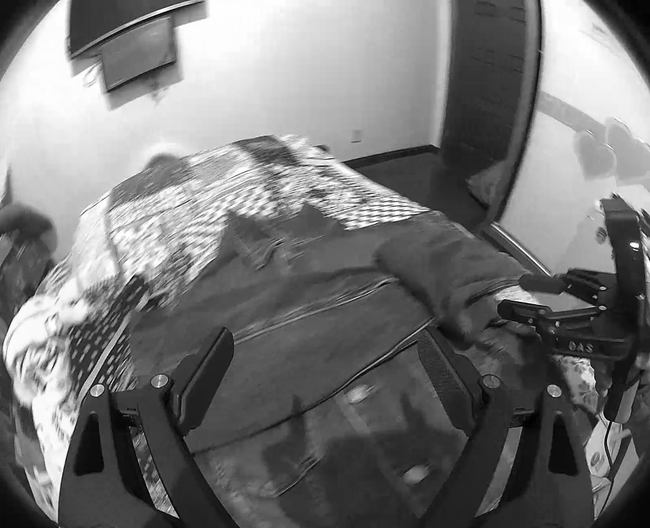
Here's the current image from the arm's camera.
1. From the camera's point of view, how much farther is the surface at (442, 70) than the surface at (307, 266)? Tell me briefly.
Approximately 110.2cm.
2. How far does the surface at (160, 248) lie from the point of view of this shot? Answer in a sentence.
Its depth is about 45.0cm.
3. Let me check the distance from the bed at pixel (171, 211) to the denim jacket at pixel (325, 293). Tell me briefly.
About 41.6cm, straight-line.
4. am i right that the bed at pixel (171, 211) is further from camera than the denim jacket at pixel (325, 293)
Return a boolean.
True
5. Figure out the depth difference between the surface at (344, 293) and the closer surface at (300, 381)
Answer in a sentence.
The surface at (344, 293) is farther by 7.6cm.
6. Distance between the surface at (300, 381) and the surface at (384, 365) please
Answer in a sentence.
My estimate is 9.0cm.
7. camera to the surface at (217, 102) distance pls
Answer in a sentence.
It's roughly 102.6cm from the lens.
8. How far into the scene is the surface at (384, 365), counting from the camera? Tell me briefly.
Depth: 24.5cm.
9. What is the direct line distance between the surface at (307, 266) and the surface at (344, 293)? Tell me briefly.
Straight line: 6.1cm.
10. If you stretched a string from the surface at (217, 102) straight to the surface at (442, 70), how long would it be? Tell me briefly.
Close to 173.9cm.
